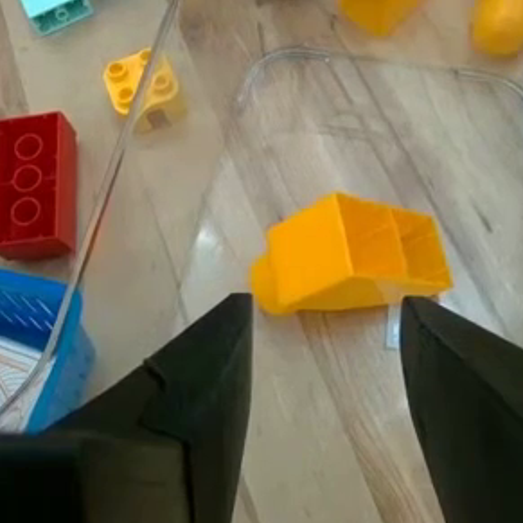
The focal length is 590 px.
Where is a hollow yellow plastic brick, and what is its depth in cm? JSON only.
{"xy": [354, 257], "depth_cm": 19.9}
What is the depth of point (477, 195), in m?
0.27
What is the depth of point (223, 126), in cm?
29.1
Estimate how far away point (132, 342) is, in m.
0.25
